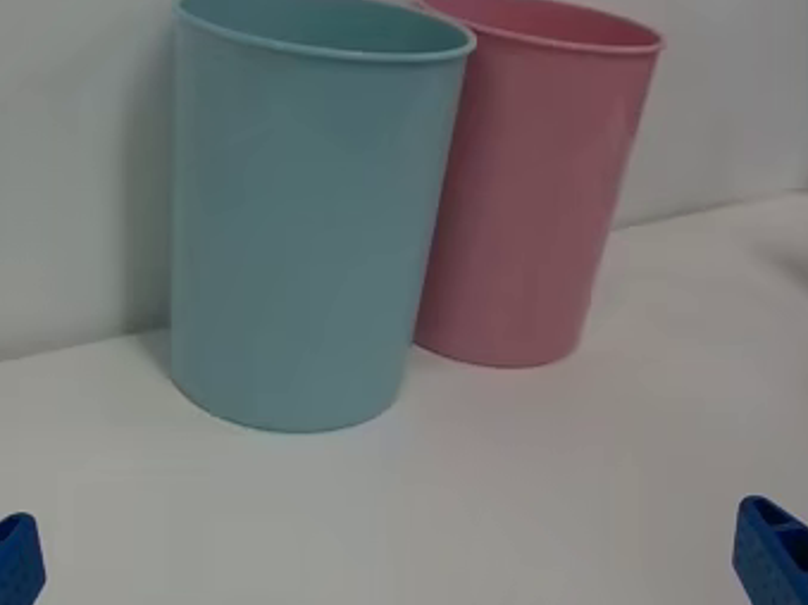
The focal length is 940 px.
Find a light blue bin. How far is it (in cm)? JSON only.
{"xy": [306, 172], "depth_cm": 45.5}
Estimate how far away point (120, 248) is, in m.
0.573
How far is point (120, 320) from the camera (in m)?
0.592
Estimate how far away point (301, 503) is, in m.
0.467
